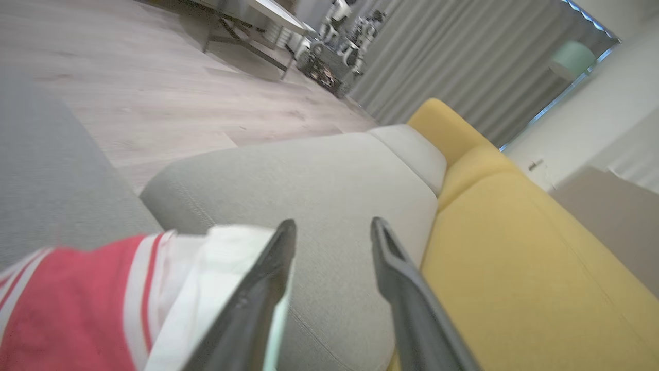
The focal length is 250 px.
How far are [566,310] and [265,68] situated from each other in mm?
2461

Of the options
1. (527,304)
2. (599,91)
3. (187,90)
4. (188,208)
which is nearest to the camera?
(527,304)

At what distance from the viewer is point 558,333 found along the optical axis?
0.938 feet

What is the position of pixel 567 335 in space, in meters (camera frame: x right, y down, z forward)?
(0.270, 0.146, 0.277)

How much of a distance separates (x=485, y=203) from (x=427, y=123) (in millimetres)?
1771

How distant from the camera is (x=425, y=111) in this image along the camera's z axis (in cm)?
237.4

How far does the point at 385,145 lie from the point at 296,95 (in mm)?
1179

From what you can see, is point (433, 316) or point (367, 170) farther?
point (367, 170)

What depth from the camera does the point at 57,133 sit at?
342 mm

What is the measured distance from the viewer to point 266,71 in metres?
2.146

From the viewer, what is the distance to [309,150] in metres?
0.759

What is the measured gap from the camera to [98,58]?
1.042 metres

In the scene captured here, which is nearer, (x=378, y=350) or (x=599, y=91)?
(x=378, y=350)

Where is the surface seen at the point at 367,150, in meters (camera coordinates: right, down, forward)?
(0.158, -0.234, 1.059)

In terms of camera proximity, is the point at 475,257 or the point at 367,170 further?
the point at 367,170

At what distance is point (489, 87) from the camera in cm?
274.9

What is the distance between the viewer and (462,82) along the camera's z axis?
9.350 feet

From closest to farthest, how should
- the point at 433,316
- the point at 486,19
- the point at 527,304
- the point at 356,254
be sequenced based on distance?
the point at 433,316
the point at 527,304
the point at 356,254
the point at 486,19

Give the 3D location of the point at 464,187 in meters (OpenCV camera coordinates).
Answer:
(0.671, -0.095, 1.265)

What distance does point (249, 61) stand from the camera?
2.078m

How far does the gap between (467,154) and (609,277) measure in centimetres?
192.2

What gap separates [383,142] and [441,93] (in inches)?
84.42

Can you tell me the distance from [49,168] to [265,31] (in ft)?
10.835
